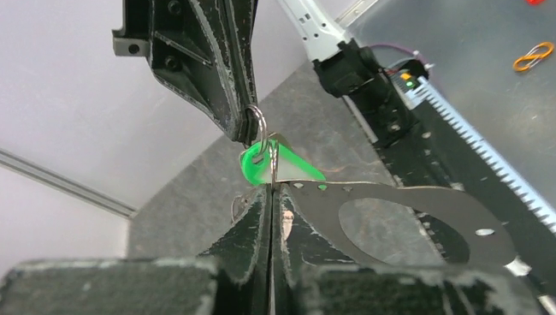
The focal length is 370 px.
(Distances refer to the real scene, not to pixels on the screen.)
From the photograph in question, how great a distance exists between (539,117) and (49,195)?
106.0cm

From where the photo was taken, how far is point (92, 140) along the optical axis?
3.092 ft

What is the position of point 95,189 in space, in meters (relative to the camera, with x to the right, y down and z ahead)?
(-0.518, 0.090, 1.048)

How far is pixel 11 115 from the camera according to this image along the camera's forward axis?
0.851 metres

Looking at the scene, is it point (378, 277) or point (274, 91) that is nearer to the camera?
point (378, 277)

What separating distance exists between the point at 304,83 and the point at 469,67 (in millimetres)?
362

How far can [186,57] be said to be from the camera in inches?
7.87

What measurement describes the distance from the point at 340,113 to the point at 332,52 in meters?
0.182

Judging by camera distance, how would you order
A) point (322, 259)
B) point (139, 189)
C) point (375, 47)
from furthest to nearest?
1. point (139, 189)
2. point (375, 47)
3. point (322, 259)

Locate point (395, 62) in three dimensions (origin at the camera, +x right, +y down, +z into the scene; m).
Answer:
(0.216, -0.174, 0.673)

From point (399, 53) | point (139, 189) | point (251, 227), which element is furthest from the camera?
point (139, 189)

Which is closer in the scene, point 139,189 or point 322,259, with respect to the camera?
point 322,259

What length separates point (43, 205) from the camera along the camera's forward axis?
3.038ft

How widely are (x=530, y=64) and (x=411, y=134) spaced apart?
182 millimetres

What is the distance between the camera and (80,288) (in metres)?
0.032

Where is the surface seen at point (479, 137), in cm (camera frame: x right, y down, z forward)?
(27.5, -2.8, 50.2)

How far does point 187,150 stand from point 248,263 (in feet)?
3.210

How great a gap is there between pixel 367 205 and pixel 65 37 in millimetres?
697

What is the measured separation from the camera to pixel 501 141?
478mm

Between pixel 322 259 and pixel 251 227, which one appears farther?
pixel 251 227

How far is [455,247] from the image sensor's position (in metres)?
0.457

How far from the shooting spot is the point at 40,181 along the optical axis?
957 millimetres

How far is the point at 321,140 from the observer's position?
2.319ft
